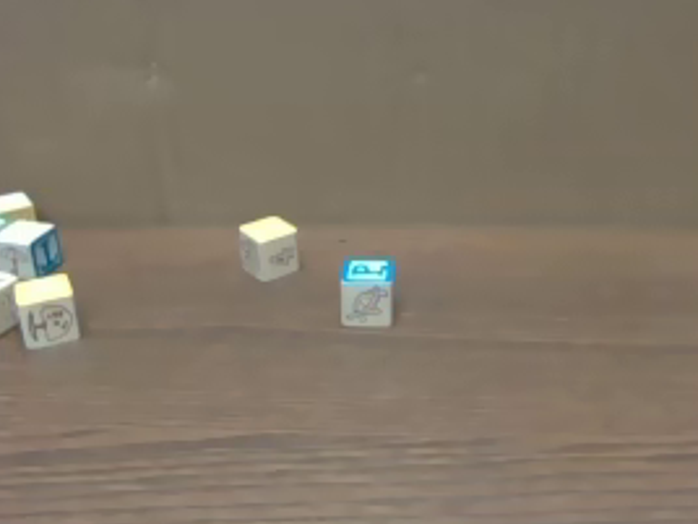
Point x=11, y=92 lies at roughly 62.4 cm from the camera.
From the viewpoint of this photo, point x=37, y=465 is 39.7 cm away.
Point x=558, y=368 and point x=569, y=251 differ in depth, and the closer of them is point x=558, y=368.
